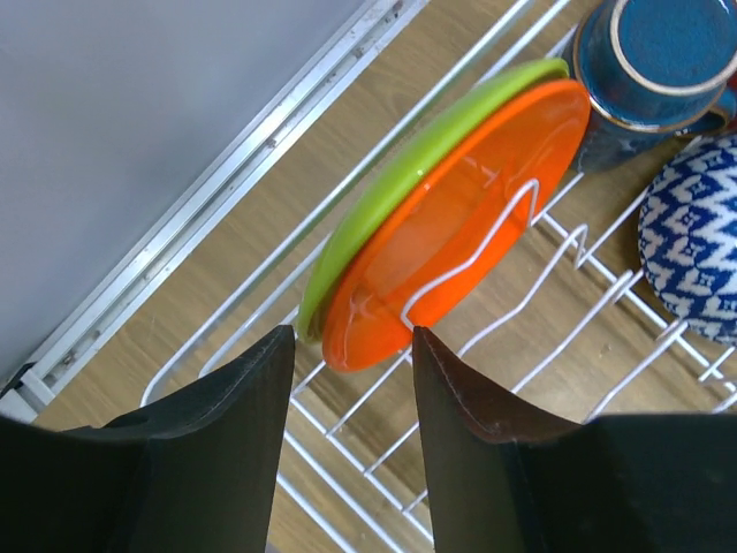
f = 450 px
From the surface at (x=93, y=293), how far is the surface at (x=400, y=333)? Straight-line distance, the surface at (x=93, y=293) to the surface at (x=400, y=333): 218 mm.
From the surface at (x=597, y=66), how far is the surface at (x=610, y=195)? Straight-line distance, the surface at (x=597, y=66) to the surface at (x=610, y=195): 109 mm.
From the surface at (x=719, y=125), how far is the surface at (x=640, y=156)? Straight-line distance, the surface at (x=719, y=125) to the surface at (x=640, y=156): 52 mm.
What depth does the camera see the surface at (x=93, y=293) at? Looking through the camera, the surface at (x=93, y=293) is about 301 mm away.
please estimate depth for the surface at (x=597, y=66) From where the picture was taken, the surface at (x=597, y=66) is about 175 mm away.
Estimate the camera's range to the surface at (x=400, y=333). In camera coordinates, the surface at (x=400, y=333) has a depth of 216 mm.
